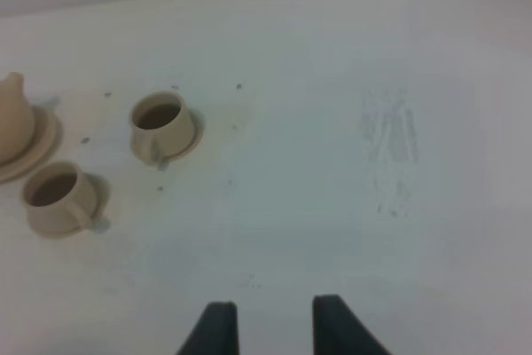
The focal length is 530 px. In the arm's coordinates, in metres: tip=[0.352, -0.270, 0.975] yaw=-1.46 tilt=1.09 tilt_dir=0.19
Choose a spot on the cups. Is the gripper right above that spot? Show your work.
Cups: at (53, 199)
Going straight down, the gripper lands: below the image
Error right in the image ≈ -0.217 m
Error up in the image ≈ 0.253 m
Image right, in the arm's axes = (cos(yaw), sin(yaw)) = (cos(-1.46), sin(-1.46)) = (0.111, -0.994)
Image up, in the arm's axes = (-sin(yaw), cos(yaw)) = (0.994, 0.111)
Move = error right × image right + error up × image up = -0.217 × (0.111, -0.994) + 0.253 × (0.994, 0.111) = (0.227, 0.244) m
Goal = tip + move = (0.352, -0.270) + (0.227, 0.244) = (0.579, -0.026) m
Distance to move = √(0.227² + 0.244²) = 0.333 m
Lined up (within 0.02 m)? 0.333 ≥ 0.02, so no
